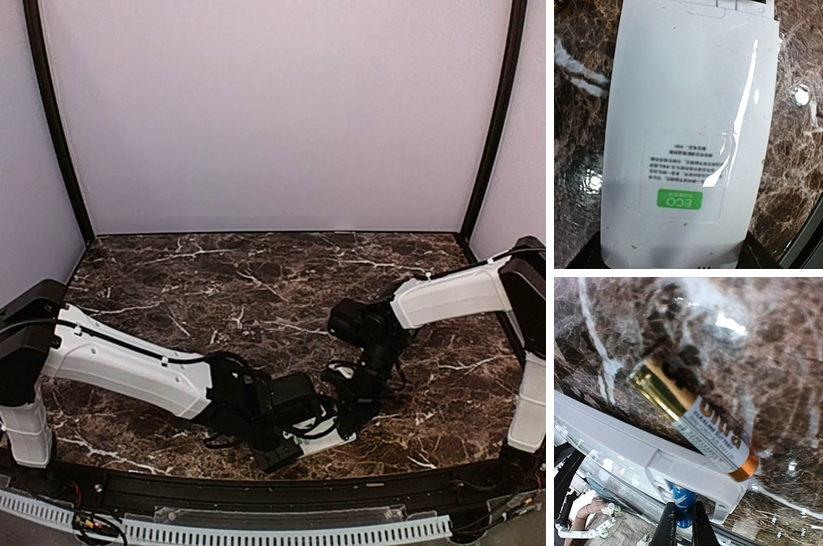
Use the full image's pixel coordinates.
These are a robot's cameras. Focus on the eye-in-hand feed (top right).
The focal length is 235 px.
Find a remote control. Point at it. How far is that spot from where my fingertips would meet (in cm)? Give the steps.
Where the fingertips would meet: pixel (671, 241), depth ≈ 9.2 cm
Remote control: pixel (690, 130), depth ≈ 7.3 cm
Ahead = object depth − fingertip depth = 7.3 − 9.2 = -1.9 cm
Right of the fingertips ≈ 0.5 cm
Down from the fingertips ≈ -5.0 cm
Straight-line distance = √(ahead² + right² + down²) = √((-1.9)² + 0.5² + (-5.0)²) = 5.4 cm
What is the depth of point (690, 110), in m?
0.072
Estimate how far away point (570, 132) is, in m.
0.092
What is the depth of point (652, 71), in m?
0.072
